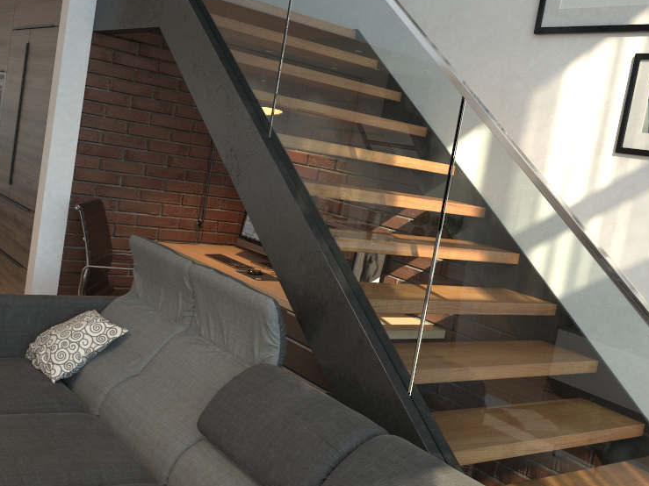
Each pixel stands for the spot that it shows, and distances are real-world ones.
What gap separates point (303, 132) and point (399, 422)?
1183 mm

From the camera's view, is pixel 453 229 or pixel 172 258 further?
pixel 172 258

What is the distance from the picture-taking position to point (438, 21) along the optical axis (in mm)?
4082

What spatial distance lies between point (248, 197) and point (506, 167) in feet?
4.26

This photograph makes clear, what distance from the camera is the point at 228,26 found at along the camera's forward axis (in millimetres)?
3501

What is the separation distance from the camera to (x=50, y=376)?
3.28 m

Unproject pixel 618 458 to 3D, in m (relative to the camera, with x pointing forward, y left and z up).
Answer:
(1.84, -0.70, -0.51)

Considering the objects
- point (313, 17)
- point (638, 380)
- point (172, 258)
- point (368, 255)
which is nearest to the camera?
point (638, 380)

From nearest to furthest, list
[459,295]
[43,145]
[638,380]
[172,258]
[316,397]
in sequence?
[638,380] → [459,295] → [316,397] → [172,258] → [43,145]

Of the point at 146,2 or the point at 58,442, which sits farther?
the point at 146,2

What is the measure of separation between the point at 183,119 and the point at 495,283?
3477 mm

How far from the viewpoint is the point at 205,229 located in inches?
215

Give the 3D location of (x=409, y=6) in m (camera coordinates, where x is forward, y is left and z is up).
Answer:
(4.27, -0.47, 1.30)

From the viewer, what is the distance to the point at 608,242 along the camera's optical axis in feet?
10.5

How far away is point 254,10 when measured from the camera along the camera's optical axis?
10.9ft

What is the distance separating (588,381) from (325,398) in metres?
0.85

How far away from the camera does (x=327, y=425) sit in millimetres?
2286

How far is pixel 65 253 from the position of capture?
492cm

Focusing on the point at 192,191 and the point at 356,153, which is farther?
the point at 192,191

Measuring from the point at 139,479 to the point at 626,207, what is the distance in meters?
2.13

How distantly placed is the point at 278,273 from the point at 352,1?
104cm

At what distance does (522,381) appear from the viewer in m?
2.08

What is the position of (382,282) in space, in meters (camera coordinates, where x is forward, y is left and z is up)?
(2.56, -0.19, -0.13)
